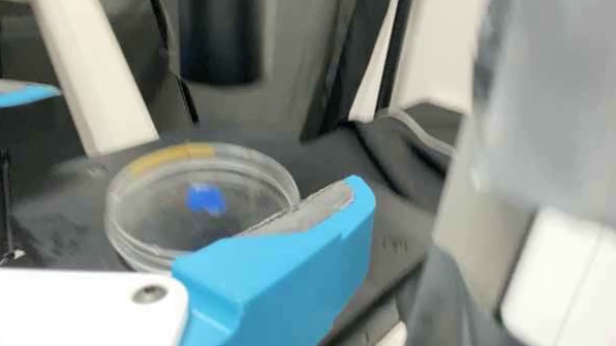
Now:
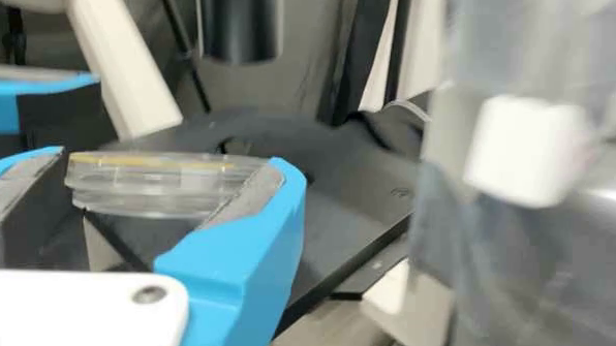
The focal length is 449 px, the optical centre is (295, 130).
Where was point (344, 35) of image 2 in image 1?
[340, 35]
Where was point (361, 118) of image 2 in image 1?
[353, 127]
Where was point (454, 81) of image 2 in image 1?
[487, 175]
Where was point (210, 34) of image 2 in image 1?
[181, 52]
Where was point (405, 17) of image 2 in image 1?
[404, 20]
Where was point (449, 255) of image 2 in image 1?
out of view
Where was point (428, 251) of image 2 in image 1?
out of view
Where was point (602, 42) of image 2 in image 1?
out of view
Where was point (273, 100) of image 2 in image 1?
[262, 98]
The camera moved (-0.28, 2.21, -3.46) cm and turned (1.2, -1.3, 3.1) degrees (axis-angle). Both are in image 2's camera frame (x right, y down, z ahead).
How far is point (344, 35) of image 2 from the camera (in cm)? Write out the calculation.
Same point in image 1: (340, 35)
Lens distortion: small
Without the rotation = (340, 35) rotated by (-1.2, 1.3, -3.1) degrees = (345, 42)
Disparity in y = 42 - 35 = 7 px, too small to triangulate
Estimated depth ≈ 98.7 cm
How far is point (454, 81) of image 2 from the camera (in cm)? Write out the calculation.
Same point in image 1: (487, 175)
Lens distortion: small
Without the rotation = (487, 175) rotated by (-1.2, 1.3, -3.1) degrees = (502, 174)
Disparity in y = 174 - 81 = 93 px
Pixels from centre = 174 - 130 = 44 px
Depth = (focal length · move down - pixels from centre · move ahead) / disparity = (449 · 2.21 - 44 · (-3.46)) / 93 = (992.29 - (-152.24)) / 93 = 1144.53 / 93 = 12.3 cm
